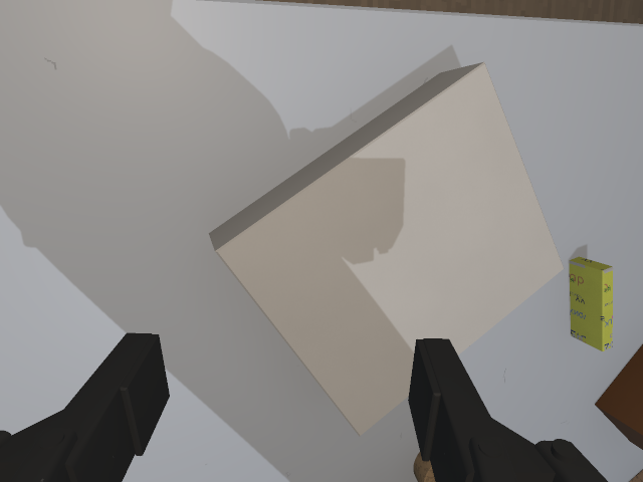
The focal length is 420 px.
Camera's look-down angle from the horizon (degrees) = 67
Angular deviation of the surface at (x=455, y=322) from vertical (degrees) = 90
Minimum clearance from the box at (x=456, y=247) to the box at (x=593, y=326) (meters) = 0.046
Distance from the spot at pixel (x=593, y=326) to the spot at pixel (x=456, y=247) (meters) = 0.149
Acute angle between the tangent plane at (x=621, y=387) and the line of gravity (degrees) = 0
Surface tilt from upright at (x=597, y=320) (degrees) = 1
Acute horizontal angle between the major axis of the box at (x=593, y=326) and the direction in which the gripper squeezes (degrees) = 77
